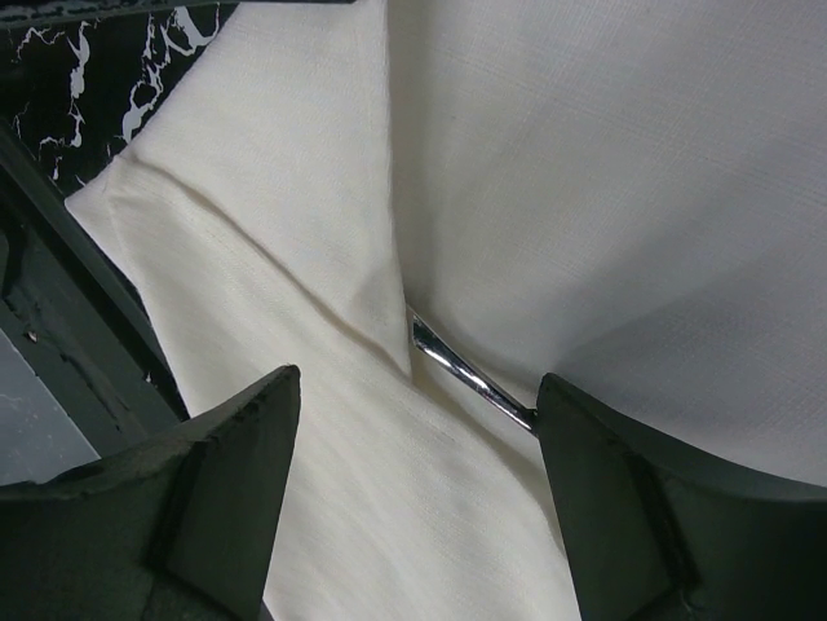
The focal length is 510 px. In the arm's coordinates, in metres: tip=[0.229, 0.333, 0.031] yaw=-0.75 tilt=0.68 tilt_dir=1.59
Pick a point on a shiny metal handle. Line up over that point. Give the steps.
Shiny metal handle: pixel (427, 339)
Where the gripper would land: (440, 357)
Gap right in the picture ≈ -0.005 m
Gap up in the picture ≈ 0.005 m
Picture right, in the arm's axes = (cos(yaw), sin(yaw)) = (cos(-0.75), sin(-0.75)) = (0.732, -0.682)
Picture up, in the arm's axes = (-sin(yaw), cos(yaw)) = (0.682, 0.732)
Move = gap right × picture right + gap up × picture up = -0.005 × (0.732, -0.682) + 0.005 × (0.682, 0.732) = (0.000, 0.007) m
Goal = tip + move = (0.229, 0.333) + (0.000, 0.007) = (0.229, 0.340) m
Length of the move = √(0.000² + 0.007²) = 0.007 m
Lined up before the move (within 0.02 m)? 0.007 < 0.02, so yes
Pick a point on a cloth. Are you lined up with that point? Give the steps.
Cloth: pixel (582, 181)
Where the gripper would land: (440, 357)
Gap right in the picture ≈ 0.038 m
Gap up in the picture ≈ 0.057 m
Picture right, in the arm's axes = (cos(yaw), sin(yaw)) = (cos(-0.75), sin(-0.75)) = (0.732, -0.682)
Picture up, in the arm's axes = (-sin(yaw), cos(yaw)) = (0.682, 0.732)
Move = gap right × picture right + gap up × picture up = 0.038 × (0.732, -0.682) + 0.057 × (0.682, 0.732) = (0.067, 0.016) m
Goal = tip + move = (0.229, 0.333) + (0.067, 0.016) = (0.296, 0.349) m
Length of the move = √(0.067² + 0.016²) = 0.069 m
Lined up (within 0.02 m)? 0.069 ≥ 0.02, so no
